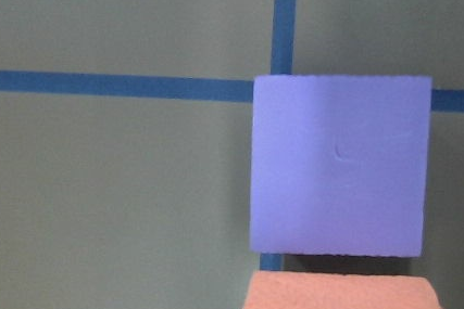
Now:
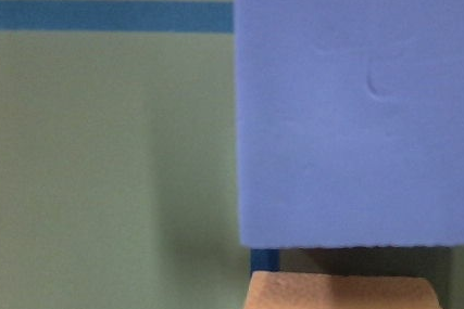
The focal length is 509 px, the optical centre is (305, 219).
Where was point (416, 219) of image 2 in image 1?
[365, 237]
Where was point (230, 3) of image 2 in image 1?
[254, 82]
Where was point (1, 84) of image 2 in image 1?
[88, 132]
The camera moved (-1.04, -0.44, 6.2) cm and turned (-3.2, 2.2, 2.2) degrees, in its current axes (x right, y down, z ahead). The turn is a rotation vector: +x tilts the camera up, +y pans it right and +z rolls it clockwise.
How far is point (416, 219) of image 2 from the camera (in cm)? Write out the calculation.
In image 1: (365, 237)
Lens distortion: small
Corrected for the turn = (365, 237) rotated by (3.2, -2.2, -2.2) degrees = (345, 207)
Disparity in x = 345 - 416 = -71 px
Pixels from centre = 345 - 305 = 40 px
Depth = (focal length * move right - pixels from centre * move ahead) / disparity = (509 * (-1.04) - 40 * 6.2) / (-71) = (-529.36 - 248) / (-71) = -777.36 / (-71) = 10.9 cm
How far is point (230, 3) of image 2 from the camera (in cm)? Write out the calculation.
In image 1: (254, 82)
Lens distortion: small
Corrected for the turn = (254, 82) rotated by (3.2, -2.2, -2.2) degrees = (227, 53)
Disparity in y = 53 - 3 = 50 px
Pixels from centre = 53 - 219 = -166 px
Depth = (focal length * move down - pixels from centre * move ahead) / disparity = (509 * (-0.44) - (-166) * 6.2) / 50 = (-223.96 - (-1029.2)) / 50 = 805.24 / 50 = 16.1 cm
